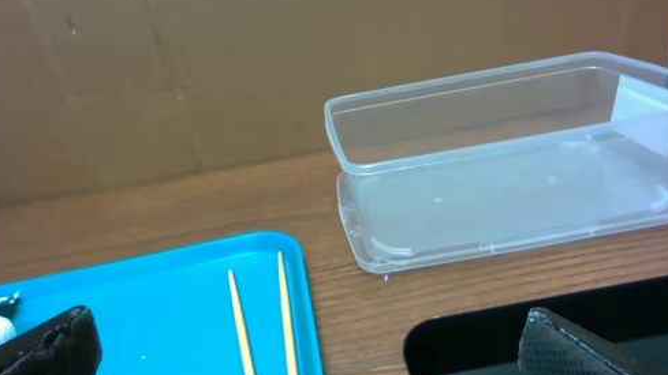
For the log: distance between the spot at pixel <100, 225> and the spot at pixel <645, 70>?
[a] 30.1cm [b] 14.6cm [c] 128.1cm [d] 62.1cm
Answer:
d
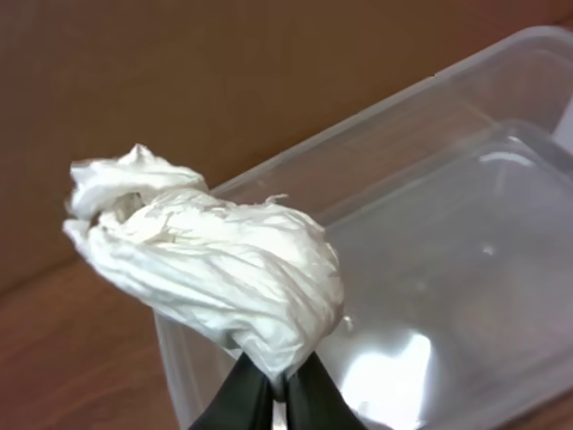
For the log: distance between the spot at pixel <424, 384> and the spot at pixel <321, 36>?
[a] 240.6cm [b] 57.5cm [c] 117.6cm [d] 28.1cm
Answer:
d
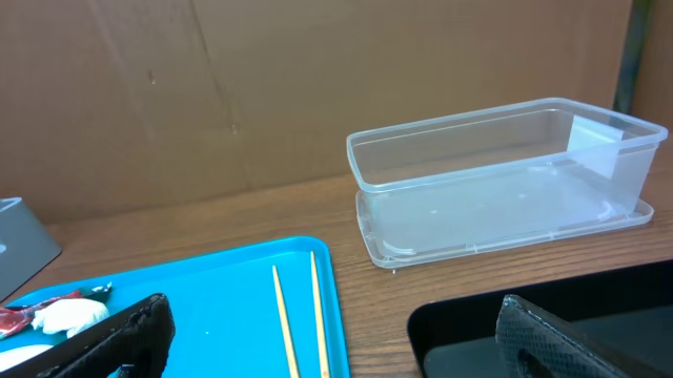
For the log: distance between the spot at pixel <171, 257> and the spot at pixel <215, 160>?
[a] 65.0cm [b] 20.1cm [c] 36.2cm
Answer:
b
